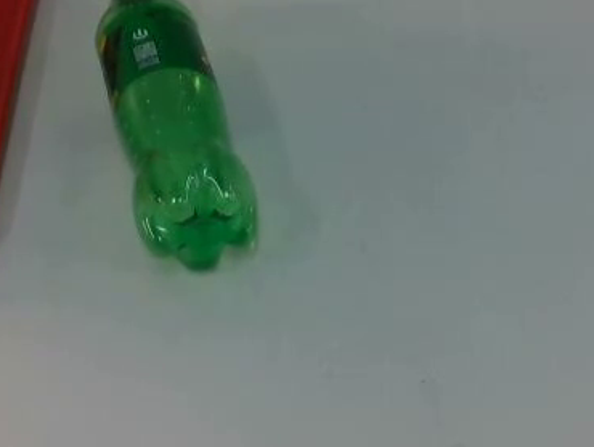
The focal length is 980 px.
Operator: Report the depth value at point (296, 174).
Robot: 55.1 centimeters
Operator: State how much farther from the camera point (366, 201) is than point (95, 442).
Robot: 9.9 centimeters
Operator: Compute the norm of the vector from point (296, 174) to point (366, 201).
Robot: 4.5 centimeters
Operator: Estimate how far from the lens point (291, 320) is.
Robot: 48.1 centimeters
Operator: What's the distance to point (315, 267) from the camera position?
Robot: 50.4 centimeters
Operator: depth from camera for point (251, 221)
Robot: 50.2 centimeters
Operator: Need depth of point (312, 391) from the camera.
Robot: 45.2 centimeters
